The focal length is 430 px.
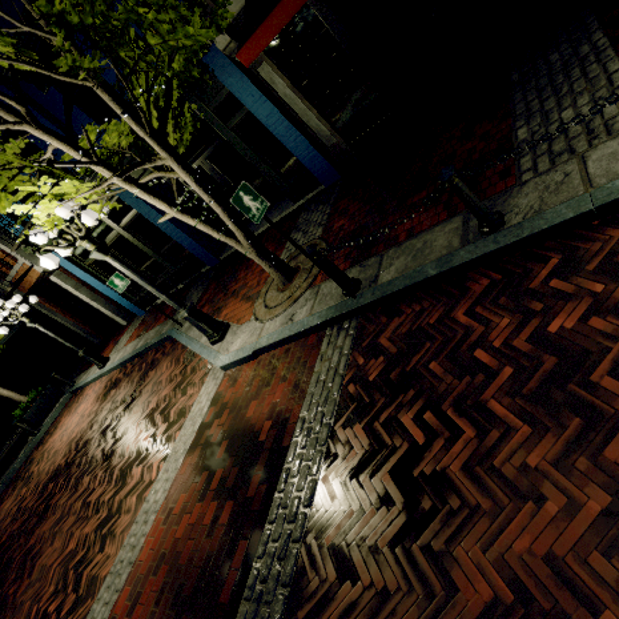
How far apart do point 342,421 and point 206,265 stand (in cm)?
964

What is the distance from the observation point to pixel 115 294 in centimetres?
1562

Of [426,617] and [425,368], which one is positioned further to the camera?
[425,368]

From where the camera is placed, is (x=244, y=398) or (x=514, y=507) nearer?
(x=514, y=507)

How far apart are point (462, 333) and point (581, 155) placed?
2121 millimetres

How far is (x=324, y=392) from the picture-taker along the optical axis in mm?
4994

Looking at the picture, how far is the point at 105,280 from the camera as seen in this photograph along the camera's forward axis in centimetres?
1535

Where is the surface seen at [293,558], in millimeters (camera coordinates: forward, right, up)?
(3891, -112, -2099)

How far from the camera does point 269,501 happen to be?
459 centimetres

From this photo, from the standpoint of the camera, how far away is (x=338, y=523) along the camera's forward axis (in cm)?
374

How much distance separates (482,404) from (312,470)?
188cm

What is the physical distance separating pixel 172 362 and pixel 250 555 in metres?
6.51

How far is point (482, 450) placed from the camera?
3.09 metres

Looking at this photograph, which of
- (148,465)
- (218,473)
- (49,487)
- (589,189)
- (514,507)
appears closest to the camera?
(514,507)

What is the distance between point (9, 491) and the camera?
14.3 metres

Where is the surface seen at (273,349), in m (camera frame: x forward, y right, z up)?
(6.63, -0.52, -0.58)

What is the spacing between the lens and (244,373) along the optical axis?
6.92 metres

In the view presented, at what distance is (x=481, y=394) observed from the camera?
3.36 meters

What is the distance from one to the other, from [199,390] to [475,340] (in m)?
5.53

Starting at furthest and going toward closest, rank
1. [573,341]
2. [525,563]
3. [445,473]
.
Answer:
[445,473], [573,341], [525,563]

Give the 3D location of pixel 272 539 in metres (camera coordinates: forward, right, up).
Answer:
(4.23, -0.32, -2.11)

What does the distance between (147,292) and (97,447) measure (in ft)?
20.7

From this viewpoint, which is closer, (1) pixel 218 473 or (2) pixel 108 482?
(1) pixel 218 473
